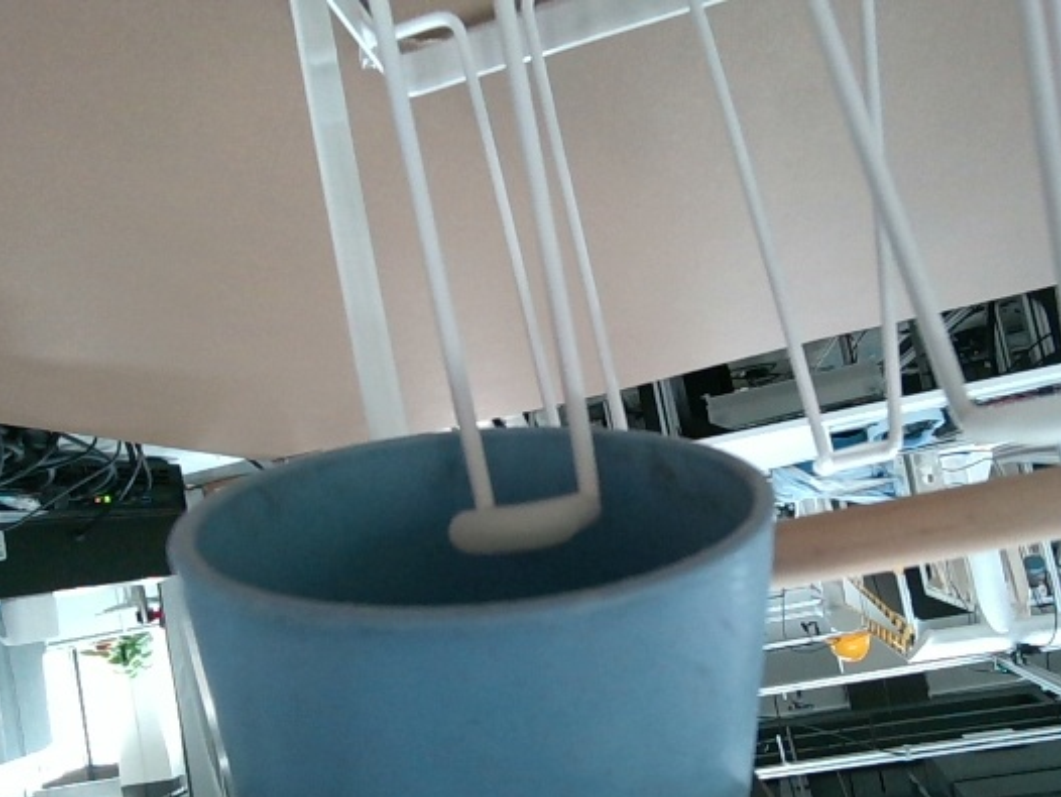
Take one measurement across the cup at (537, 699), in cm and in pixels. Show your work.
Physical size ≈ 7.1 cm
Endpoints: (214, 699), (757, 699)
Apparent size = 757 - 214 = 543 px
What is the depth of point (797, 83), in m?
0.31
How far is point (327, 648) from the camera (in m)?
0.08
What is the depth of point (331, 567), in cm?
14.2
